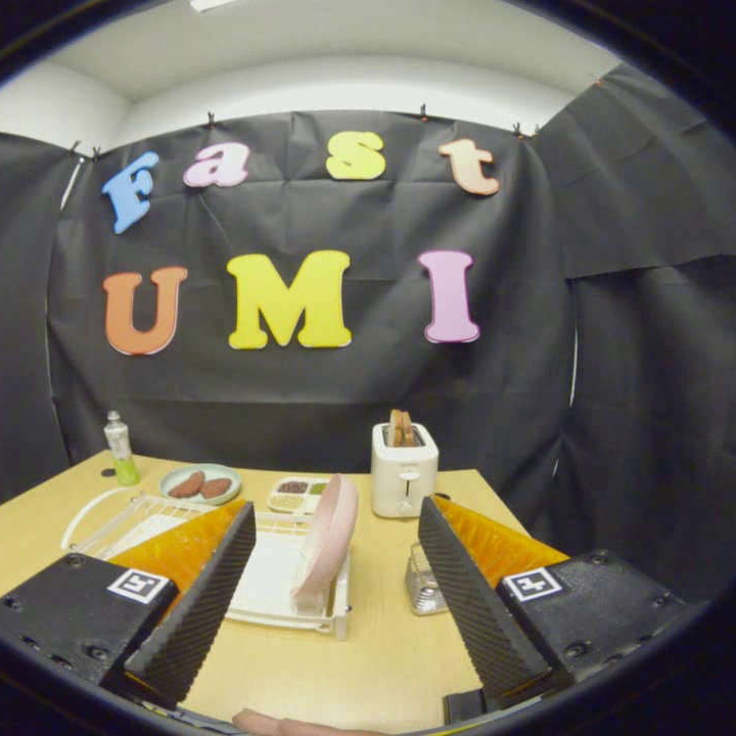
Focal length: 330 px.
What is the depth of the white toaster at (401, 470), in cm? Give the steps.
Physical size: about 12.9 cm
Endpoints: (371, 470), (437, 470)
Size in pixels = 437 - 371 = 66 px
Distance from the camera = focal length * physical size / size in pixels = 330 * 12.9 / 66 = 64.5 cm
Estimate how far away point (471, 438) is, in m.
0.920
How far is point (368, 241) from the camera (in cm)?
86.4
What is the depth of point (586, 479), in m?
0.734
